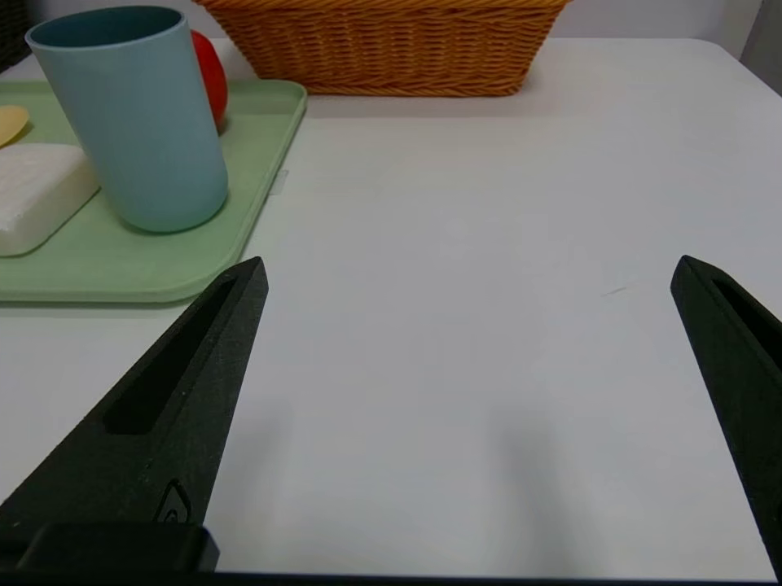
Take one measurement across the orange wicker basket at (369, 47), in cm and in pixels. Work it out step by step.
Real span ≈ 23.9 cm
Edge pixels: (238, 48), (538, 48)
Span in pixels = 538 − 238 = 300 px
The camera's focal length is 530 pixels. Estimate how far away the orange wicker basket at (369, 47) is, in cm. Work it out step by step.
Distance from the camera = focal length × real span / span in pixels = 530 × 23.9 / 300 = 42.2 cm
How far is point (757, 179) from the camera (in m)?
0.336
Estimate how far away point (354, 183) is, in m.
0.333
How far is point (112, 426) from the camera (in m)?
0.075
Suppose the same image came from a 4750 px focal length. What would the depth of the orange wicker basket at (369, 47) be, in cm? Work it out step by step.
Distance from the camera = focal length × real span / span in pixels = 4750 × 23.9 / 300 = 378.4 cm
